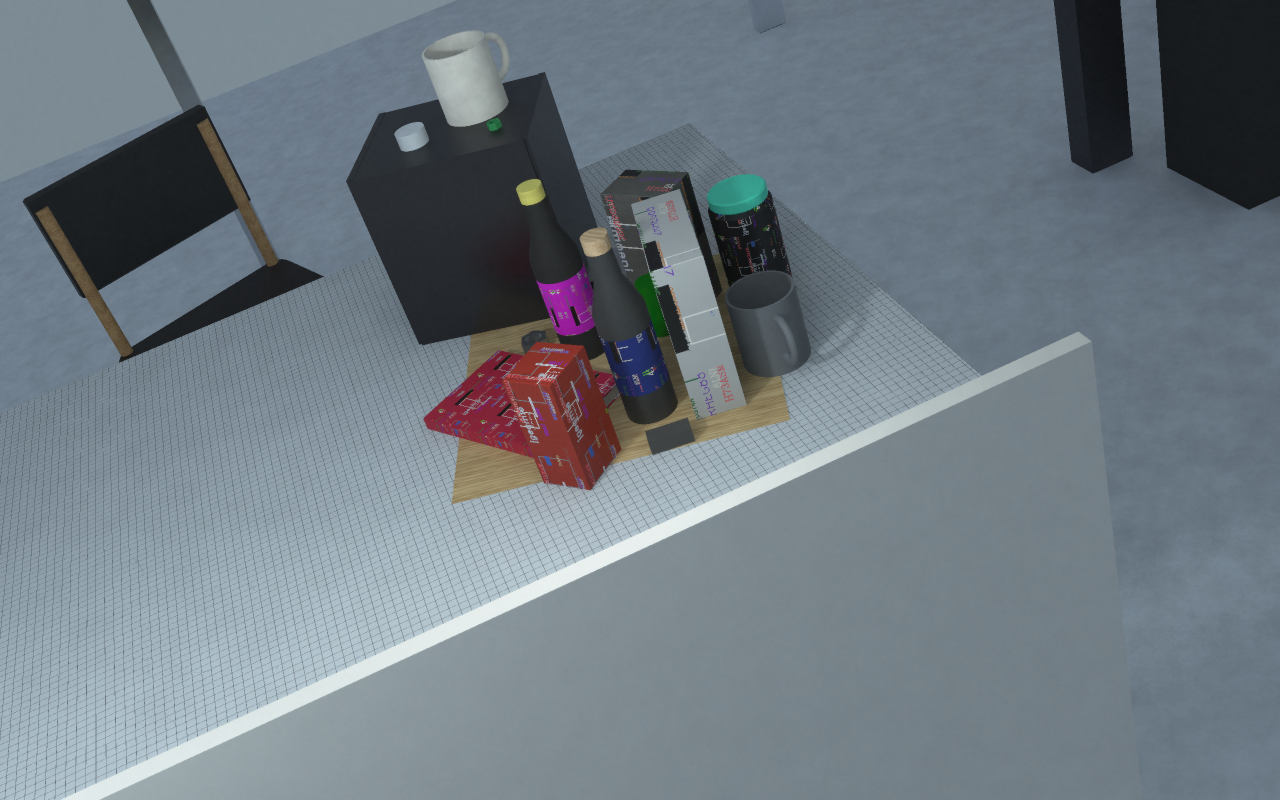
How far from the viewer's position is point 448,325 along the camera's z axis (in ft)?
5.943

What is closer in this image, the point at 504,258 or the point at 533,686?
the point at 533,686

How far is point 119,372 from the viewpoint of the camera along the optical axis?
2.020 meters

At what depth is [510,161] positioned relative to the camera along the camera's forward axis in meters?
1.665

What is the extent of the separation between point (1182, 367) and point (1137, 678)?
798 millimetres

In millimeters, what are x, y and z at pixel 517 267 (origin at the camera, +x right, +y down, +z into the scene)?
(-156, -169, 1753)

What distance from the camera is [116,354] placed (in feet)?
13.321

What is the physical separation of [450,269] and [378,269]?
33.1cm

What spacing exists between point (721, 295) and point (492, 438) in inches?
13.84

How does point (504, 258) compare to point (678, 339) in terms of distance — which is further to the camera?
point (504, 258)

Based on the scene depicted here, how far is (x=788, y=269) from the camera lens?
1660mm

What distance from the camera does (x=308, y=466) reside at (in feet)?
5.492

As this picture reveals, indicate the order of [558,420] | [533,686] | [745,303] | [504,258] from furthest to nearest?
[504,258], [745,303], [558,420], [533,686]

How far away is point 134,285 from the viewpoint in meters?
4.430

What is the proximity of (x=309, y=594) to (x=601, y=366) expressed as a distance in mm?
441

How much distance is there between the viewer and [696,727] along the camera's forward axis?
1.275 metres

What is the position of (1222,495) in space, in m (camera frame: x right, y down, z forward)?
(1.011, 0.166, 2.391)
